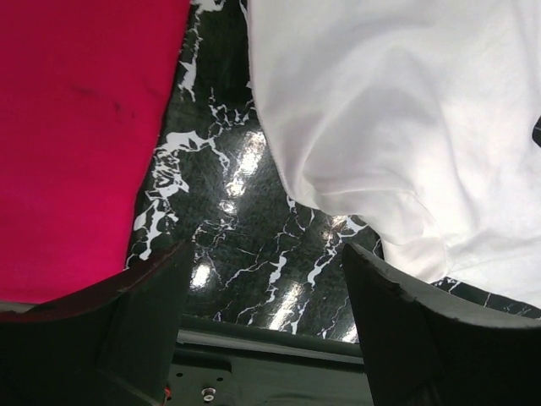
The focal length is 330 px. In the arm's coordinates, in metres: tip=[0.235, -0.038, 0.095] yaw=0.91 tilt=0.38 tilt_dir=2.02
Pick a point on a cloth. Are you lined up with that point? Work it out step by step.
Cloth: pixel (87, 67)
Spot straight below the gripper: (246, 170)
Gap right in the image ≈ -0.080 m
Gap up in the image ≈ 0.068 m
Image right, in the arm's axes = (cos(yaw), sin(yaw)) = (cos(0.91), sin(0.91)) = (0.614, 0.790)
Image up, in the arm's axes = (-sin(yaw), cos(yaw)) = (-0.790, 0.614)
Move = gap right * image right + gap up * image up = -0.080 * (0.614, 0.790) + 0.068 * (-0.790, 0.614) = (-0.103, -0.021) m
Target = tip + move = (0.235, -0.038) + (-0.103, -0.021) = (0.132, -0.059) m
Length of the move = sqrt((-0.103)^2 + (-0.021)^2) = 0.105 m
Lined up (within 0.02 m)? 0.105 >= 0.02, so no
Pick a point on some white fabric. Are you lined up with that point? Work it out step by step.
White fabric: pixel (399, 106)
Spot straight below the gripper: (246, 170)
Gap right in the image ≈ 0.099 m
Gap up in the image ≈ 0.043 m
Image right, in the arm's axes = (cos(yaw), sin(yaw)) = (cos(0.91), sin(0.91)) = (0.614, 0.790)
Image up, in the arm's axes = (-sin(yaw), cos(yaw)) = (-0.790, 0.614)
Move = gap right * image right + gap up * image up = 0.099 * (0.614, 0.790) + 0.043 * (-0.790, 0.614) = (0.027, 0.105) m
Target = tip + move = (0.235, -0.038) + (0.027, 0.105) = (0.262, 0.067) m
Length of the move = sqrt(0.027^2 + 0.105^2) = 0.108 m
Lined up (within 0.02 m)? 0.108 >= 0.02, so no
